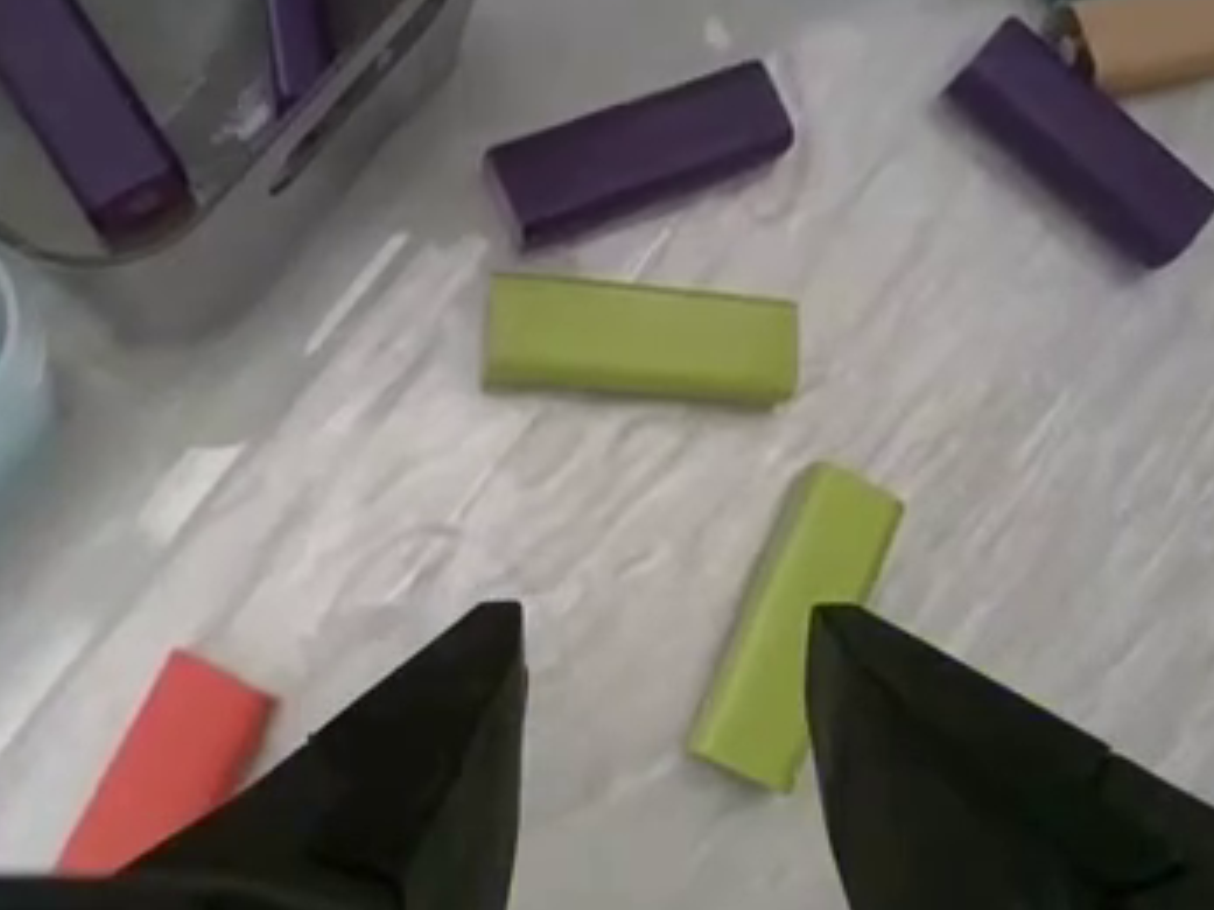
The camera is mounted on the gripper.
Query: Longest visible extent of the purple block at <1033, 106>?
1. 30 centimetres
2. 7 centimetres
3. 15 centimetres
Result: 2.
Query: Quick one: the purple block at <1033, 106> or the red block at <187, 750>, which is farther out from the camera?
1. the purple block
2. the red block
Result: 1.
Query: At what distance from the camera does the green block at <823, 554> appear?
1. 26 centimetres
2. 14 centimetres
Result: 1.
